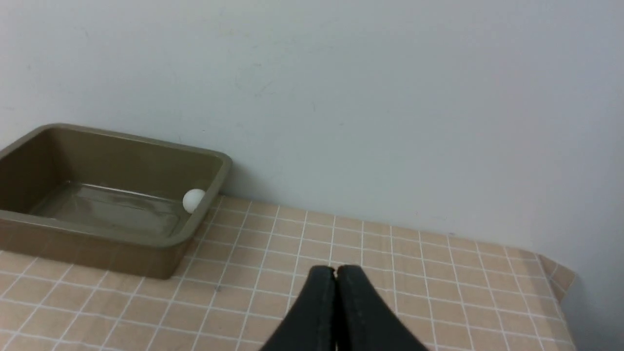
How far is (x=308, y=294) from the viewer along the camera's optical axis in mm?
97

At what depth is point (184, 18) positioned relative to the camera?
24.01 inches

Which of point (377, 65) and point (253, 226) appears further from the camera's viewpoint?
point (253, 226)

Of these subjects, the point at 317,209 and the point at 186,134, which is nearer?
the point at 186,134

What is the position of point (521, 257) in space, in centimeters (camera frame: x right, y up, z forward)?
(33.0, -12.1, 73.2)

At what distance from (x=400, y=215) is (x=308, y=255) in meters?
0.183

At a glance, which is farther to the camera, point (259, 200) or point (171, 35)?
point (259, 200)

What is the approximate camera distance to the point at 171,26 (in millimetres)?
618

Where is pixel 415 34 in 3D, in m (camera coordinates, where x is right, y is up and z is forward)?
(0.124, 0.196, 0.585)

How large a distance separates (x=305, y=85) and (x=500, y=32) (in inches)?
10.53

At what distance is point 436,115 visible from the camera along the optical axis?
643 millimetres

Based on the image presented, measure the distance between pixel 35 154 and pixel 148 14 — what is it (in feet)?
0.891

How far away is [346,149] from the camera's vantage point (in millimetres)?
691

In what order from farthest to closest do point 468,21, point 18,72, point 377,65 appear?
1. point 18,72
2. point 377,65
3. point 468,21

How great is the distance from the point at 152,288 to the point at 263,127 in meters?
0.281

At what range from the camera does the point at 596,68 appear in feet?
1.907

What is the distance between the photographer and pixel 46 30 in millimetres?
642

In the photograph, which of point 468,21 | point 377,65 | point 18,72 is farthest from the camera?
point 18,72

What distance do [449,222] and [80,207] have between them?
58.5cm

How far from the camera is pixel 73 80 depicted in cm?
68.2

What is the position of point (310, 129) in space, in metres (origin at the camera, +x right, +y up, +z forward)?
(-0.017, 0.083, 0.679)

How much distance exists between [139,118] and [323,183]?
0.312 m

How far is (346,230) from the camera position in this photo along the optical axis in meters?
0.725
